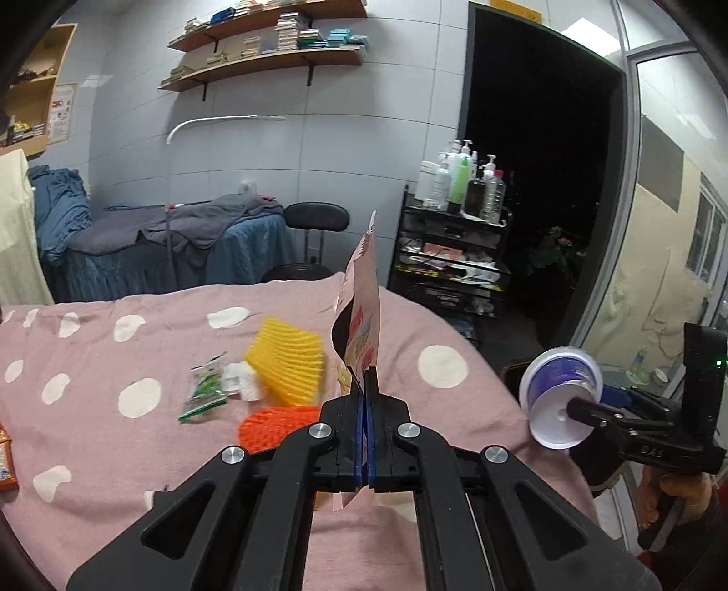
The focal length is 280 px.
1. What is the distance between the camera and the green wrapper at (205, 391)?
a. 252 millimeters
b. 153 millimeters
a
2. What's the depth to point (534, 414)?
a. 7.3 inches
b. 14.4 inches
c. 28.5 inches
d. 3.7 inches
a
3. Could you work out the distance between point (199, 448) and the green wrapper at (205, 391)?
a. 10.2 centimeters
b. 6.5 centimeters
b
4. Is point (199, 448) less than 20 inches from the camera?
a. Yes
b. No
a
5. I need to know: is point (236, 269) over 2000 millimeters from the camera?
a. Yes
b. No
b
